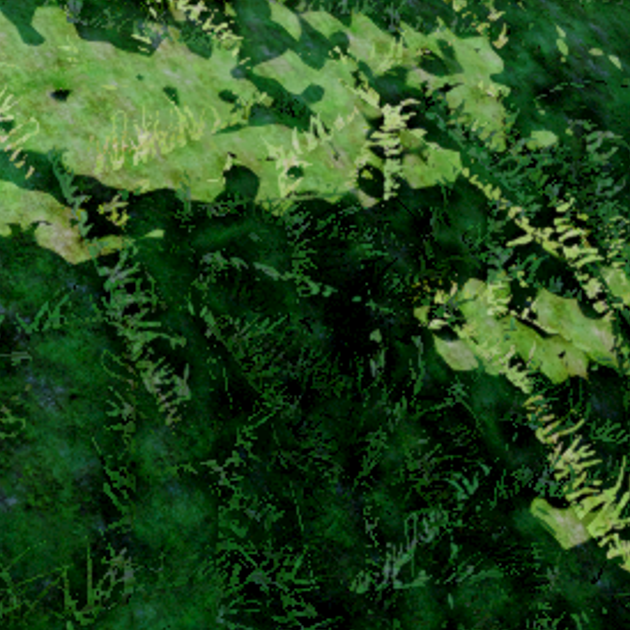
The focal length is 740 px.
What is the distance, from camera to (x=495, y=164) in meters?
5.76

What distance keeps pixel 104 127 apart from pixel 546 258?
3.41 m

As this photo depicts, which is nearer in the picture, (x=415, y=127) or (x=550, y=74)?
(x=415, y=127)

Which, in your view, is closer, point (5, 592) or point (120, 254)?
point (5, 592)

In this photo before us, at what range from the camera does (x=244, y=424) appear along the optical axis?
13.7 ft

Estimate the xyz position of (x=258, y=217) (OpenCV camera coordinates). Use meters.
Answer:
(-0.38, -0.65, 4.80)

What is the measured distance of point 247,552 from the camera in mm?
3884

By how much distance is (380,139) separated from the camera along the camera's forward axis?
5.56 metres

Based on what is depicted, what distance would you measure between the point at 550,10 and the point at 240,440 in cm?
559

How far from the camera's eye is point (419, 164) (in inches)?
221

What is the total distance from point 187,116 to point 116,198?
2.95 feet

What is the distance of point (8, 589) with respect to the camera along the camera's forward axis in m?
3.23

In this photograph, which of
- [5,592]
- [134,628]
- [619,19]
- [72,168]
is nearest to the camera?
[5,592]

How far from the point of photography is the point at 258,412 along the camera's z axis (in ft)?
13.7

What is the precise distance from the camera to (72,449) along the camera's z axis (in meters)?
3.72

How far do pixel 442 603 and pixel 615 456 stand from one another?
5.80 ft

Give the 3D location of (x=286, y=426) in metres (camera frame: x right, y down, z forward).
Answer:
(-0.18, 0.63, 4.27)

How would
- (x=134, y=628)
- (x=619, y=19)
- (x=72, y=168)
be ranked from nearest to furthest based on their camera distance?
(x=134, y=628) < (x=72, y=168) < (x=619, y=19)

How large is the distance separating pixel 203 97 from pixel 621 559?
4.09 m

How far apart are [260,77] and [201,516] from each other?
3.17 meters

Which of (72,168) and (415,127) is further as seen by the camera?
(415,127)

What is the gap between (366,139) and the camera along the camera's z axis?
5.50 metres

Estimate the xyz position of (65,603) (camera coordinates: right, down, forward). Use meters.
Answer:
(-1.15, 1.31, 3.37)
